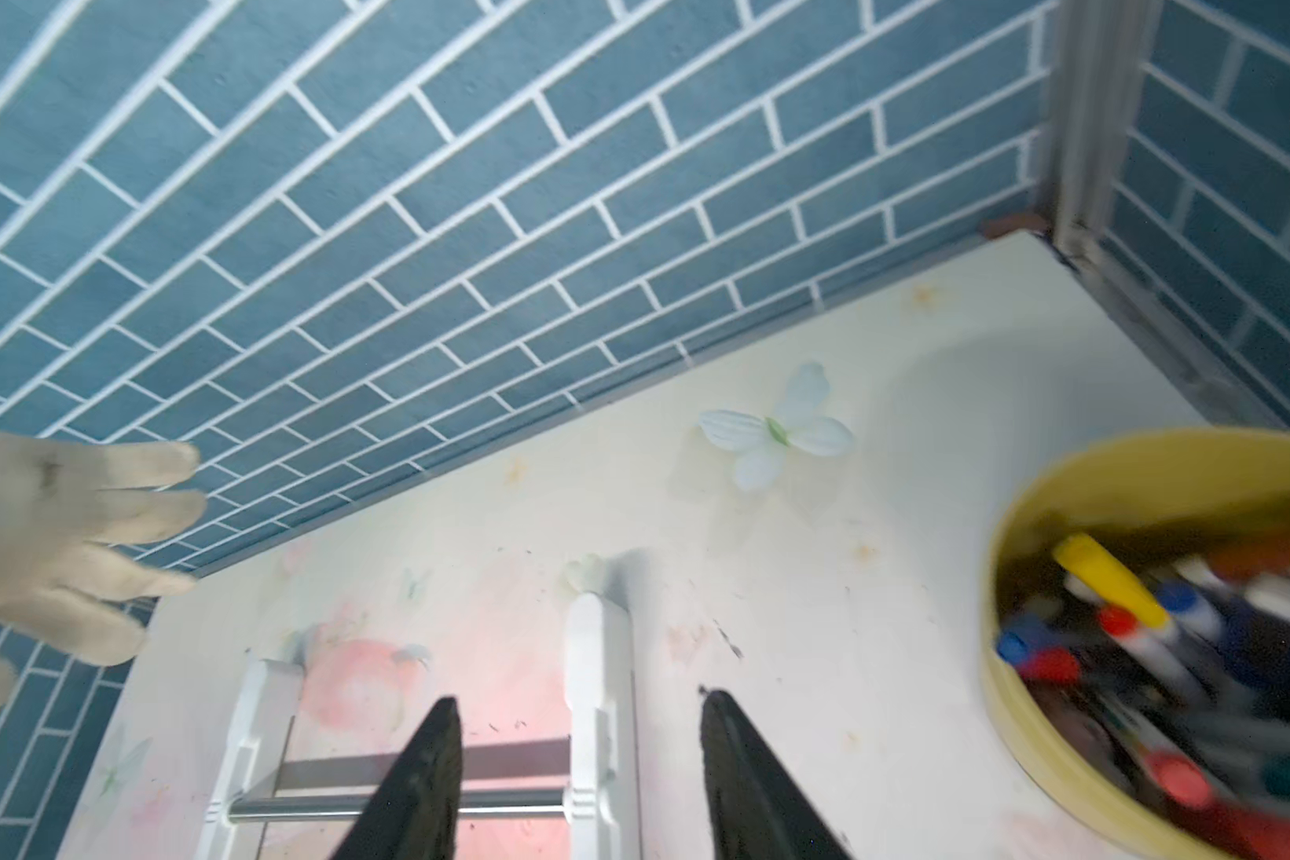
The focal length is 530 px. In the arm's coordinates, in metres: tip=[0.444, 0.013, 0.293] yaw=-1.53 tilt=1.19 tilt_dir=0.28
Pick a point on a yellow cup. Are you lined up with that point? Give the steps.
Yellow cup: at (1175, 491)
Spot straight below the gripper: (832, 813)
Offset right in the image ≈ 0.155 m
Offset up in the image ≈ 0.079 m
Image right, in the arm's axes = (cos(yaw), sin(yaw)) = (cos(-1.53), sin(-1.53)) = (0.041, -0.999)
Image up, in the arm's axes = (-sin(yaw), cos(yaw)) = (0.999, 0.041)
Move = offset right * image right + offset up * image up = 0.155 * (0.041, -0.999) + 0.079 * (0.999, 0.041) = (0.085, -0.152) m
Target = tip + move = (0.444, 0.013) + (0.085, -0.152) = (0.529, -0.139) m
Length of the move = sqrt(0.085^2 + (-0.152)^2) = 0.174 m
Lined up (within 0.02 m)? 0.174 >= 0.02, so no
